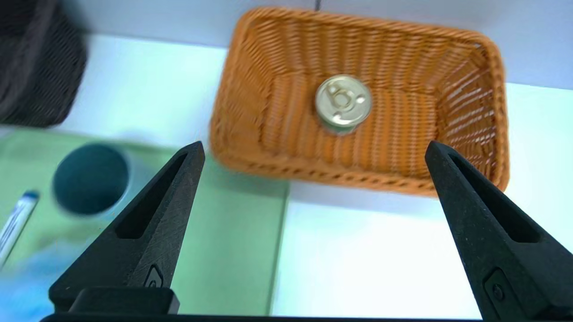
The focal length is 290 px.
[INFO] gripper opening for the small squat round tin can: 0.066 meters
[INFO] the orange basket longest visible dimension: 0.292 meters
[INFO] the small squat round tin can z distance from camera: 0.346 meters
